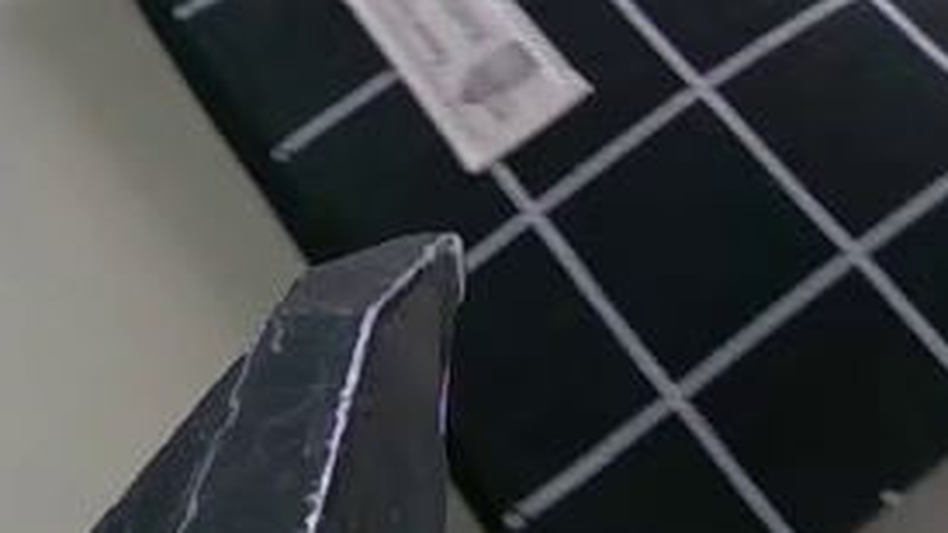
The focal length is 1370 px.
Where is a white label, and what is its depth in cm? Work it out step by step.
Location: (430, 5)
Opposite edges: (405, 80), (514, 0)
Apparent size = sqrt((514 - 405)^2 + (80 - 0)^2) = 135 px
Real size: about 2.5 cm
Depth = focal length * real size / apparent size = 1370 * 2.5 / 135 = 25.4 cm
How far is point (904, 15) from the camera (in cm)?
24.3
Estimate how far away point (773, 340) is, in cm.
21.1
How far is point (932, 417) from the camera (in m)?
0.202
